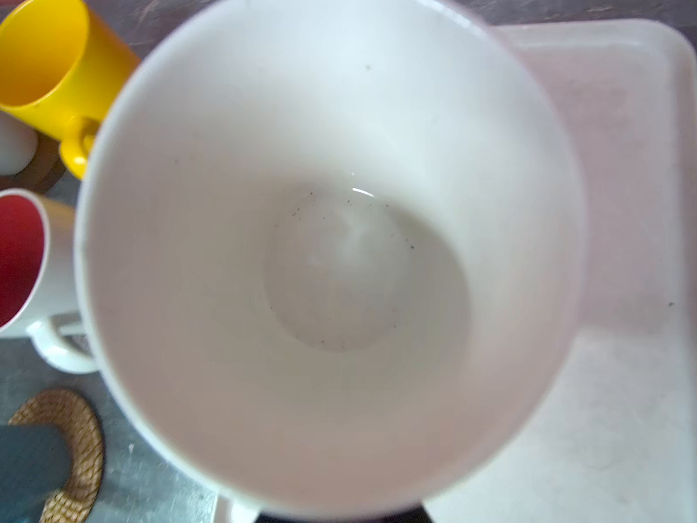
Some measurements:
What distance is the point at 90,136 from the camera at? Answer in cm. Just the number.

17.9

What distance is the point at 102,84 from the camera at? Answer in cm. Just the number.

17.6

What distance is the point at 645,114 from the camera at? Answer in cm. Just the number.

20.1

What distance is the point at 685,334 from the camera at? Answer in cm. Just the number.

17.6

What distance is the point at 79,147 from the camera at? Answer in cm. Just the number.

17.1

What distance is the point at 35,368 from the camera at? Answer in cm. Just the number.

25.2

